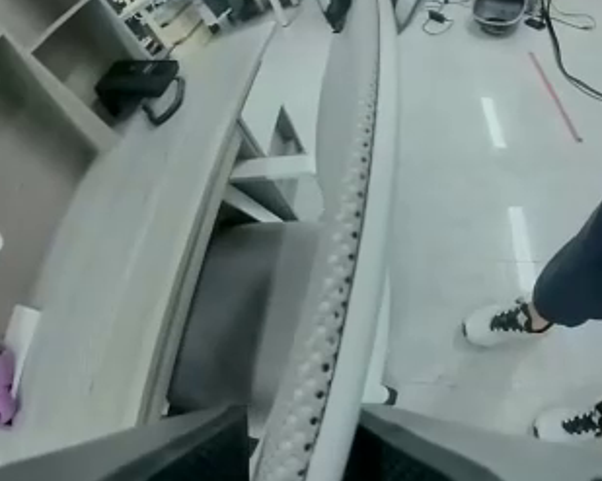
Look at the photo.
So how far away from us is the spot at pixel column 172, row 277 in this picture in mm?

The depth is 338 mm.

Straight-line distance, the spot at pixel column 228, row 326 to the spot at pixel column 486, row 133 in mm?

1216 mm or so.

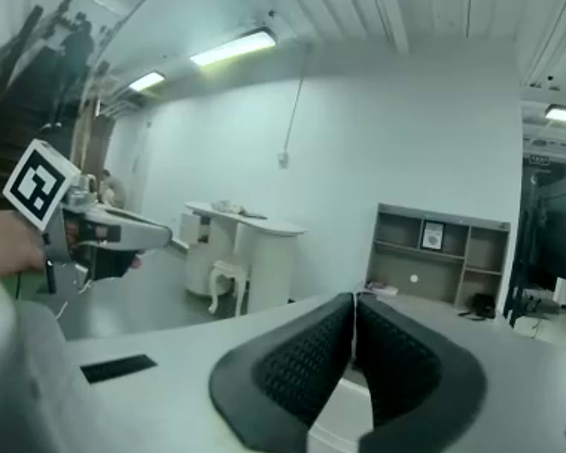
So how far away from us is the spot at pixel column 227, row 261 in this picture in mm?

The depth is 1808 mm.

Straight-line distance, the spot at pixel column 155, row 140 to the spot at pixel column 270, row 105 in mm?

2889 mm or so.

